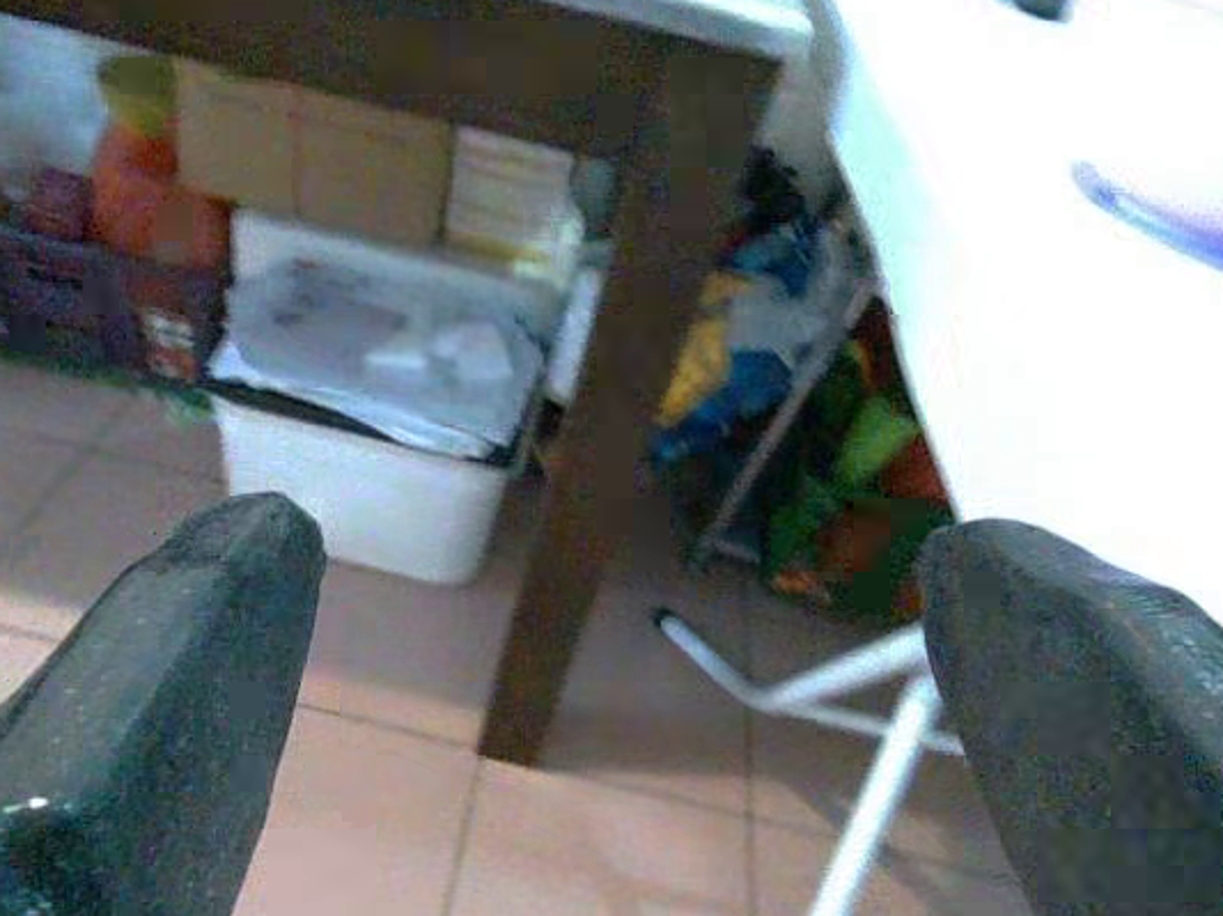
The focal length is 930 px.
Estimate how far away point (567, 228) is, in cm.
111.7
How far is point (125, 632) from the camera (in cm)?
6.9
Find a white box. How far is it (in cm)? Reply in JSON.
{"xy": [402, 510], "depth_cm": 100.6}
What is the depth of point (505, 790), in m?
0.92
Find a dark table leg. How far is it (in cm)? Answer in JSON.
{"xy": [698, 120], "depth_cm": 50.8}
